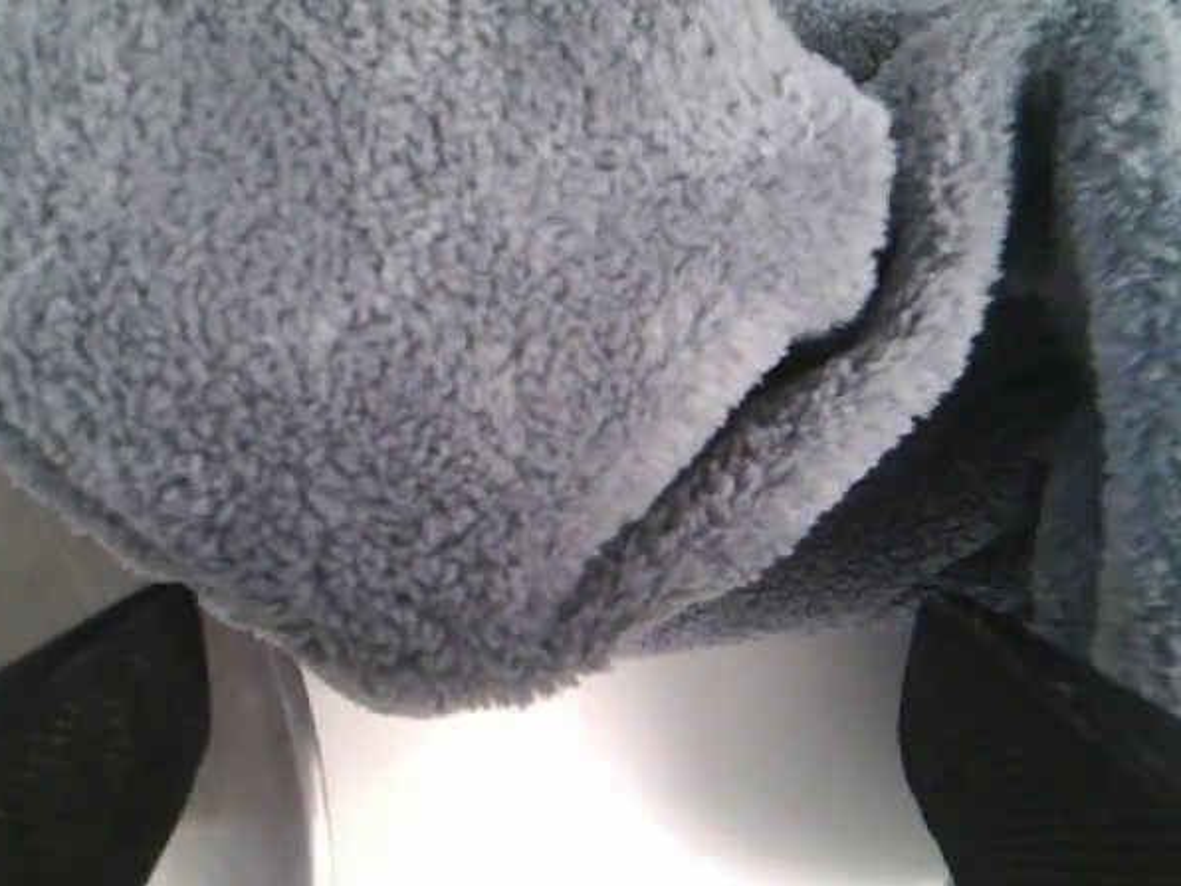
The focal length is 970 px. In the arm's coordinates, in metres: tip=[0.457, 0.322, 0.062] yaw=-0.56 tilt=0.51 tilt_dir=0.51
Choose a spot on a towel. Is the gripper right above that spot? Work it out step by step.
Towel: pixel (514, 345)
Where the gripper would land: (558, 709)
Error right in the image ≈ -0.011 m
Error up in the image ≈ 0.042 m
Image right, in the arm's axes = (cos(yaw), sin(yaw)) = (cos(-0.56), sin(-0.56)) = (0.847, -0.531)
Image up, in the arm's axes = (-sin(yaw), cos(yaw)) = (0.531, 0.847)
Move = error right × image right + error up × image up = -0.011 × (0.847, -0.531) + 0.042 × (0.531, 0.847) = (0.013, 0.041) m
Goal = tip + move = (0.457, 0.322) + (0.013, 0.041) = (0.470, 0.363) m
Distance to move = √(0.013² + 0.041²) = 0.043 m
Lined up (within 0.02 m)? 0.043 ≥ 0.02, so no
